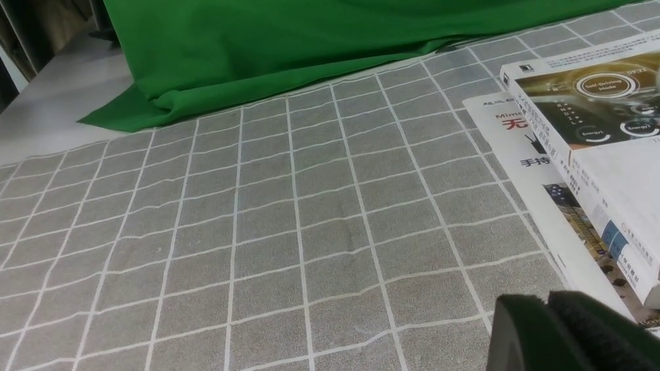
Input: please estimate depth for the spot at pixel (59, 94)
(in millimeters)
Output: 803 millimeters
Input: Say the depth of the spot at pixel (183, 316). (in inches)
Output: 14 inches
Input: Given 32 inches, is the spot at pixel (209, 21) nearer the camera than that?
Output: Yes
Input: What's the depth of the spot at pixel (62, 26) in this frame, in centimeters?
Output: 105 centimeters
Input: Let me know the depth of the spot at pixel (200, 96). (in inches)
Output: 25 inches
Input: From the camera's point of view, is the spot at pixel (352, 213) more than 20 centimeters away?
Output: Yes
